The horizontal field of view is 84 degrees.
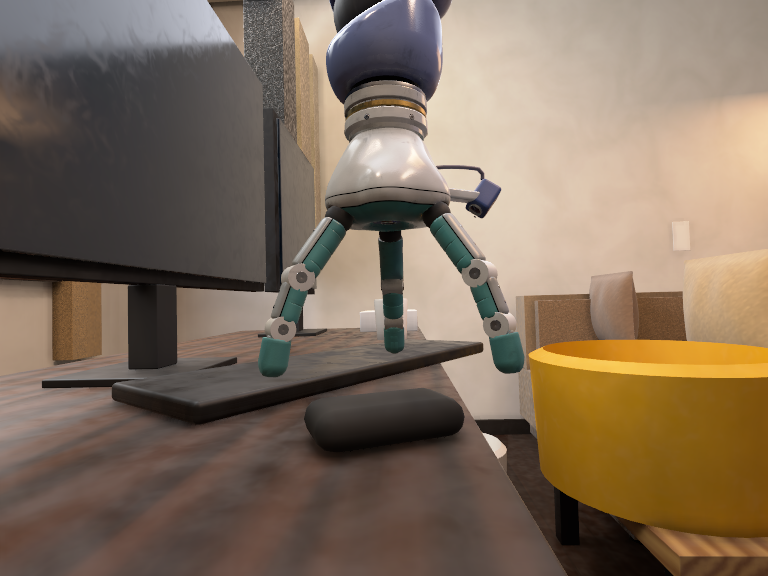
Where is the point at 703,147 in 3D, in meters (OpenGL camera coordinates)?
(1.977, 0.869, -2.662)

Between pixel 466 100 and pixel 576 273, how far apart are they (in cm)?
129.2

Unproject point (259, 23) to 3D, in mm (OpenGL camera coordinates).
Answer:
(-565, 1201, -1953)

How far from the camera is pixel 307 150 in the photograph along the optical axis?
7.884 feet

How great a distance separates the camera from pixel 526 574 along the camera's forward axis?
0.139m

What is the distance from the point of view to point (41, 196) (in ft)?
1.233

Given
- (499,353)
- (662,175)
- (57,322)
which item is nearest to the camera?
(499,353)

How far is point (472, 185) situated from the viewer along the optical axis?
2718mm

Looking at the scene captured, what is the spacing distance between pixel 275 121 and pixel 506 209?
1.939 meters

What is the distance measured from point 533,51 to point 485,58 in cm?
30.4

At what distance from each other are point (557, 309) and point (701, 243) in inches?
44.79

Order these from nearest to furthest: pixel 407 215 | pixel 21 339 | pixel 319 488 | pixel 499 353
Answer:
1. pixel 319 488
2. pixel 499 353
3. pixel 407 215
4. pixel 21 339

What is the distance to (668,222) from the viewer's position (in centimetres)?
265.8

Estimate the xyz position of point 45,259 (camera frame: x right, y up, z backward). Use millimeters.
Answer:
(-308, 26, -391)

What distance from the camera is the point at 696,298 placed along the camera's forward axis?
5.504 ft

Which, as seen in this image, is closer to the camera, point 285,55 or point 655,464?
point 655,464

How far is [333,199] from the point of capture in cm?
28.2

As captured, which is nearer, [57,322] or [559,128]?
[57,322]

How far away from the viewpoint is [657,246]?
8.717 feet

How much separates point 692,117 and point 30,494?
3.429 m

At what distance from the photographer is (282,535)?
0.548 ft

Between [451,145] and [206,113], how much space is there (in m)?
2.238

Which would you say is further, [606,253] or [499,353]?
[606,253]
